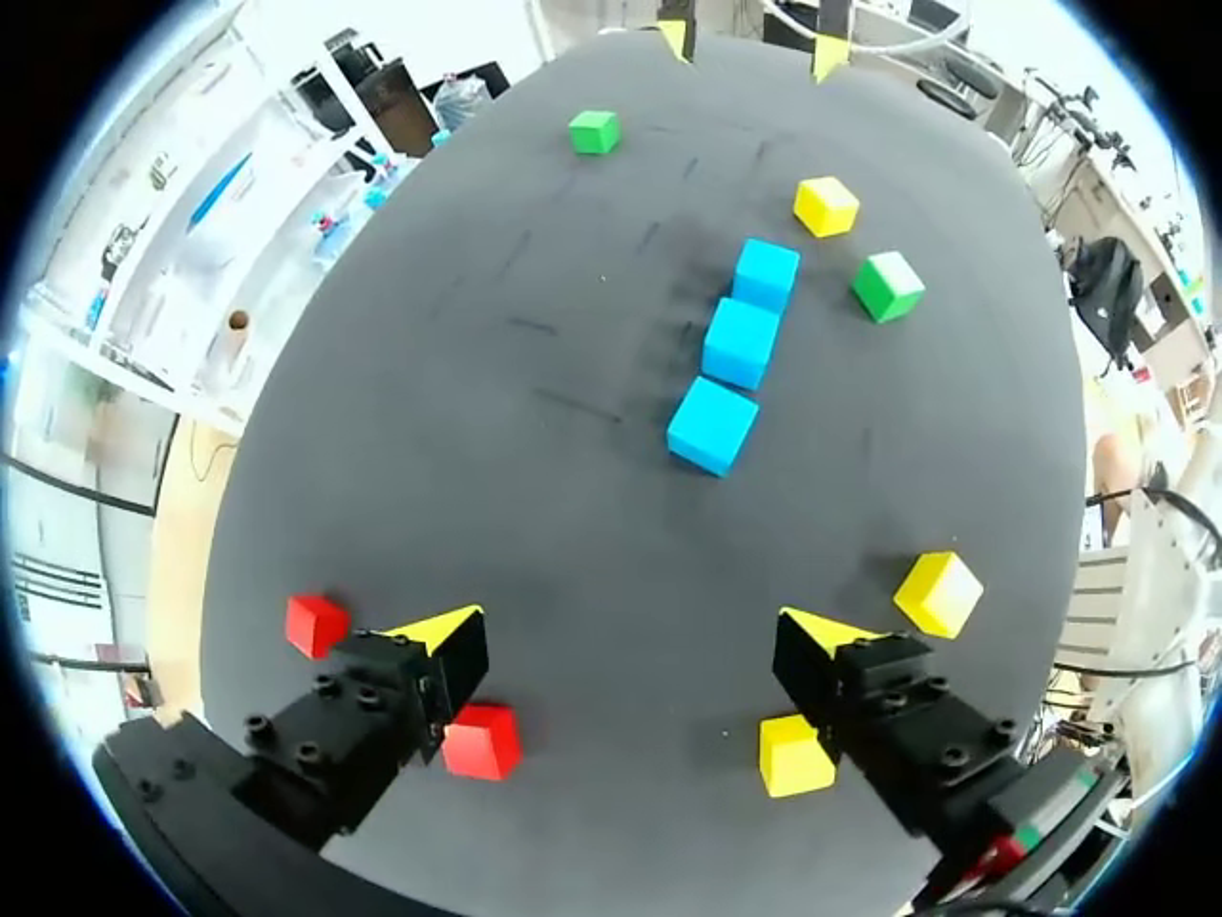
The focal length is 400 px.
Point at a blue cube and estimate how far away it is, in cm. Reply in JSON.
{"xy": [711, 425], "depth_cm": 16.5}
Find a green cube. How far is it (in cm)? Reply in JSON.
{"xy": [596, 128], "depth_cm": 23.2}
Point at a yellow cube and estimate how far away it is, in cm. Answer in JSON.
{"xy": [940, 593], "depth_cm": 13.4}
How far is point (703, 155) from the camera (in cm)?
24.7
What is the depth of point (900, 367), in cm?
19.0
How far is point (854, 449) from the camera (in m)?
0.18
